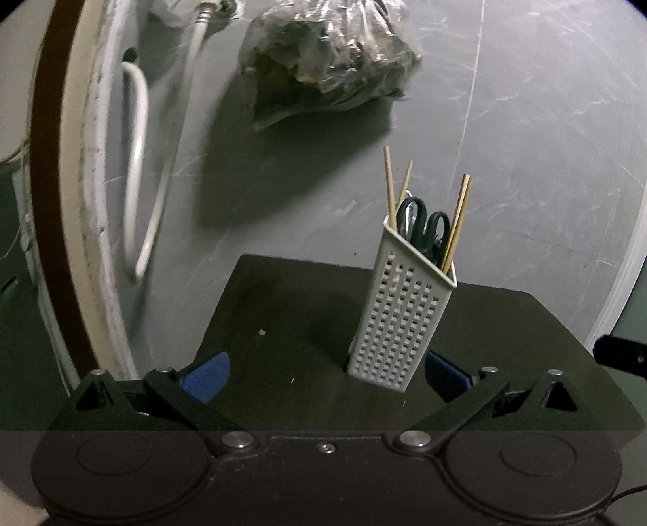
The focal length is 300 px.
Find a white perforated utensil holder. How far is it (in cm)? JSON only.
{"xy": [409, 293], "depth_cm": 26.1}
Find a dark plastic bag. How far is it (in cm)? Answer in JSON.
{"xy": [311, 55], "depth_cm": 28.5}
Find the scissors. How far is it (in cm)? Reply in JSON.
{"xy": [421, 232], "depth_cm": 29.3}
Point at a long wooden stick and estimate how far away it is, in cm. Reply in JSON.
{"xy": [389, 181], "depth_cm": 26.1}
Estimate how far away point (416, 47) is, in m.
0.319
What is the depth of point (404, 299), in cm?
26.6
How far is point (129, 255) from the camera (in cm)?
33.6
